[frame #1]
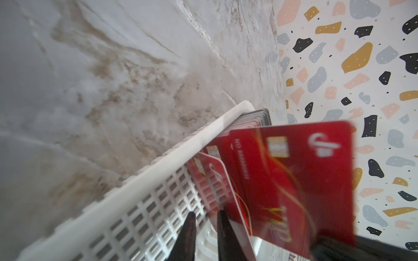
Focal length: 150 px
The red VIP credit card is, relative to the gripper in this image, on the right.
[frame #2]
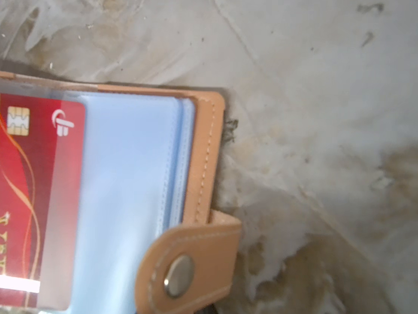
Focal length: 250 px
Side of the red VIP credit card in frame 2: left.
